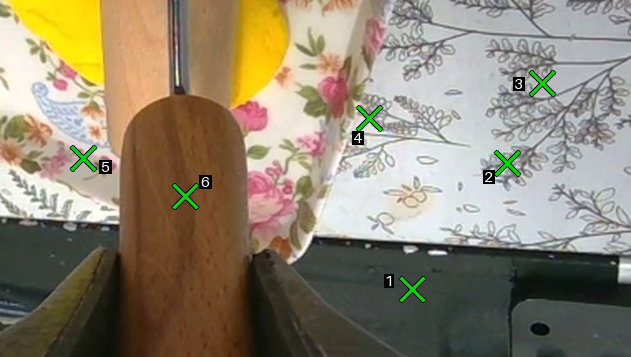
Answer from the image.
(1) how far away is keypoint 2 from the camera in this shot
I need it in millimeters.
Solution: ~246 millimeters
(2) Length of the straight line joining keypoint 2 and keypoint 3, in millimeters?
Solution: ~30 millimeters
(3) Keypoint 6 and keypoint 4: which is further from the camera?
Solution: Keypoint 4
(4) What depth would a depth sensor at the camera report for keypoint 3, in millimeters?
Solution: ~228 millimeters
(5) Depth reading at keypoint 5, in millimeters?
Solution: ~293 millimeters
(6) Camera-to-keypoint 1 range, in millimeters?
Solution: ~288 millimeters
